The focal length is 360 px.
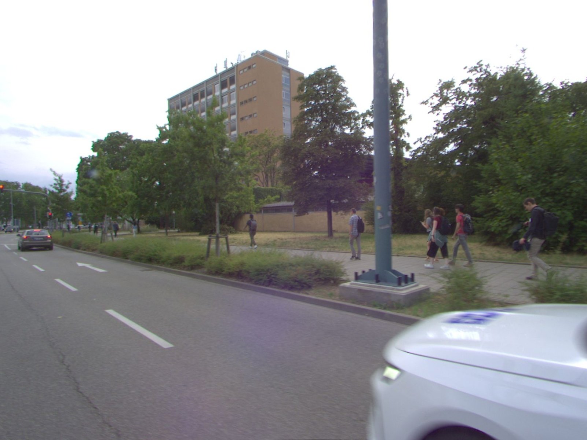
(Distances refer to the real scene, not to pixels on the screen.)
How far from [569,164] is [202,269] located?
12782 millimetres

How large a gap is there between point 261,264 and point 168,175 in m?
27.3

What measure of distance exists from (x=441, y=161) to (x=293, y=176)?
360 inches

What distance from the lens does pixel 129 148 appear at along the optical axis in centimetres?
7592

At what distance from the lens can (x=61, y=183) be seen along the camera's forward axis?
33570 mm

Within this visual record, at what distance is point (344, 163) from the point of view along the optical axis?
2391cm

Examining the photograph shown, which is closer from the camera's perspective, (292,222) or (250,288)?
(250,288)

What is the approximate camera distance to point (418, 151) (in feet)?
82.2

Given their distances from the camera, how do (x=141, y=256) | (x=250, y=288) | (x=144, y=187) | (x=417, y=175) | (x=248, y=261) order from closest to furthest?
(x=250, y=288) < (x=248, y=261) < (x=141, y=256) < (x=417, y=175) < (x=144, y=187)

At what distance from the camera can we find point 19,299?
8.09m

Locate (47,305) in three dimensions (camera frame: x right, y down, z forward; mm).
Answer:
(-4862, 1624, 7436)

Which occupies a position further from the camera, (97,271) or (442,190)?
(442,190)

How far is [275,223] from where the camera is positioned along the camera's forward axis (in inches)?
1679

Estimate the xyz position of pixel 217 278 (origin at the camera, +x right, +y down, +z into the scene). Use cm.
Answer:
(-209, 157, 1008)

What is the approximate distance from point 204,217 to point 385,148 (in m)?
45.0

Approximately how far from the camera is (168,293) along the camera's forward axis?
8.38 m

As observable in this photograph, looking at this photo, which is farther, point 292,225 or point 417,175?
point 292,225

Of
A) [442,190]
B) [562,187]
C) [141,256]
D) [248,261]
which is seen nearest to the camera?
[248,261]

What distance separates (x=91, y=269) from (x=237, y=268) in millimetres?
7242

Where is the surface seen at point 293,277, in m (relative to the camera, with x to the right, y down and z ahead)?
(0.01, 1.23, 8.06)

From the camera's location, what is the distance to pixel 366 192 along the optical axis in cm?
2273

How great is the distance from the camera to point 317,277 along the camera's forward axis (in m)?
8.70

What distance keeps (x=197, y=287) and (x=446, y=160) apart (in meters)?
17.8
